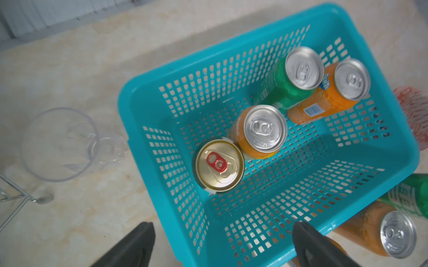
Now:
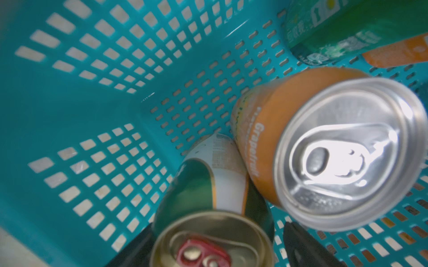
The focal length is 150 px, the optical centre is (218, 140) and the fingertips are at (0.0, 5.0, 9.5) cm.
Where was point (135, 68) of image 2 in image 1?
[185, 104]
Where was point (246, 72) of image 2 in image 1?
[234, 117]
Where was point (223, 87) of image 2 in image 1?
[222, 123]
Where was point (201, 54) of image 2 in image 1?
[212, 106]
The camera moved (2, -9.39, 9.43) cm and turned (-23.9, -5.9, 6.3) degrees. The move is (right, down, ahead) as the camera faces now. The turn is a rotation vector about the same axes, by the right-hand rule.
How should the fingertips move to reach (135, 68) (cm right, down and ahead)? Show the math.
Same point in image 1: (185, 104)
Lens distortion: small
Corrected for the turn = (185, 104) rotated by (23.9, 5.9, -6.3) degrees = (187, 31)
Disparity in x = 187 - 135 = 52 px
Pixels from centre = 187 - 218 = -31 px
Depth = (focal length · move right - pixels from centre · move ahead) / disparity = (150 · 2 - (-31) · 9.43) / 52 = (300 - (-292.33)) / 52 = 592.33 / 52 = 11.4 cm
Right of the camera ≈ -6.4 cm
Down from the camera ≈ -5.1 cm
Offset = (right, down, depth) - fingertips = (-6.4, -5.1, 11.4) - (0.0, 5.0, 9.5) = (-6.4, -10.1, 1.9) cm
If I closed now, would that point be between the fingertips? no
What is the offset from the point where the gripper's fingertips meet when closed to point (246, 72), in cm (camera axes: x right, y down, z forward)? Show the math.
Same point in image 1: (234, 117)
Lens distortion: small
Corrected for the turn = (234, 117) rotated by (23.9, 5.9, -6.3) degrees = (247, 40)
Disparity in y = 40 - 72 = -32 px
Pixels from centre = 40 - 140 = -100 px
Depth = (focal length · move down - pixels from centre · move ahead) / disparity = (150 · (-9.39) - (-100) · 9.43) / (-32) = (-1408.5 - (-943)) / (-32) = -465.5 / (-32) = 14.5 cm
Right of the camera ≈ 2.7 cm
Down from the camera ≈ -6.2 cm
Offset = (right, down, depth) - fingertips = (2.7, -6.2, 14.5) - (0.0, 5.0, 9.5) = (2.7, -11.2, 5.0) cm
If I closed now, would that point be between the fingertips? no
